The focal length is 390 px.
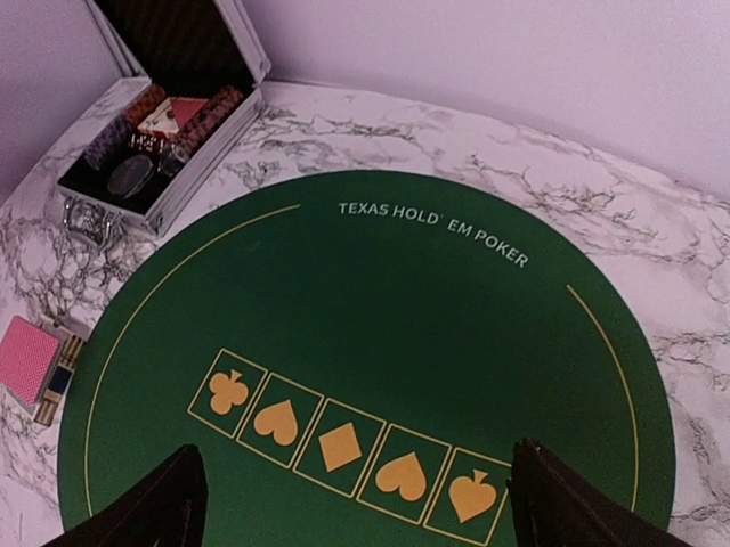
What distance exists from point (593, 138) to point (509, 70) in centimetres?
11.8

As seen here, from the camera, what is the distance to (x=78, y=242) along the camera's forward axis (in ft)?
1.211

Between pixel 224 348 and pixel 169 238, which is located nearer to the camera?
pixel 224 348

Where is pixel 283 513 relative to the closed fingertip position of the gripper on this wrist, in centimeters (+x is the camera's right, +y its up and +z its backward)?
(-4.7, -10.4, -12.3)

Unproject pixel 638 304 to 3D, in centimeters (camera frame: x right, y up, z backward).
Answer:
(23.0, -2.8, -26.2)

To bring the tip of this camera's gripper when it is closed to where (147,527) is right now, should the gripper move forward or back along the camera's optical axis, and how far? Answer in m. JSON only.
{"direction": "back", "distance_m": 0.033}

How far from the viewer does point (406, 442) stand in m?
0.234

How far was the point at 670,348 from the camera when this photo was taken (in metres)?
0.239

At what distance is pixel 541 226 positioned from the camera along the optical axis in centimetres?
30.8

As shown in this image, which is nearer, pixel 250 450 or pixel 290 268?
pixel 250 450

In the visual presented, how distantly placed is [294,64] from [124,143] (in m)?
0.241

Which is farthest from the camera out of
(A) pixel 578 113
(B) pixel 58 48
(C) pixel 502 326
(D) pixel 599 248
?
(B) pixel 58 48

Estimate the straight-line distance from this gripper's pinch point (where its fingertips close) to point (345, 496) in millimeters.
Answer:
155

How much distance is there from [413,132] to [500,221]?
13.9cm

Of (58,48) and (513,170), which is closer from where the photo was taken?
(513,170)

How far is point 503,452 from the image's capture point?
0.727ft

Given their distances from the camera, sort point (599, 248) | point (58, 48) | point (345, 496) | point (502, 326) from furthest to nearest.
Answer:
point (58, 48) → point (599, 248) → point (502, 326) → point (345, 496)

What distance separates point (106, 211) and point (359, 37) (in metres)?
0.330

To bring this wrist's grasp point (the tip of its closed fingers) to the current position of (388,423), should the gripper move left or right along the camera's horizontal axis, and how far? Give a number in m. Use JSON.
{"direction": "right", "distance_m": 0.020}

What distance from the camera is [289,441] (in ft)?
0.793

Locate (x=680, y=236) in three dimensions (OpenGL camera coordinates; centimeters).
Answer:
(31.3, 3.3, -28.8)

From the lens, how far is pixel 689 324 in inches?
9.64

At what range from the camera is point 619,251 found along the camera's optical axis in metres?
0.289

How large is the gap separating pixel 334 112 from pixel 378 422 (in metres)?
0.331

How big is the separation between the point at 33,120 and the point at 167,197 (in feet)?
1.430

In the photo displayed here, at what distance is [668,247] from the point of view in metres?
0.284

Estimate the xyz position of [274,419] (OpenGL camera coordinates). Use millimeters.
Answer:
(-55, -101, -250)
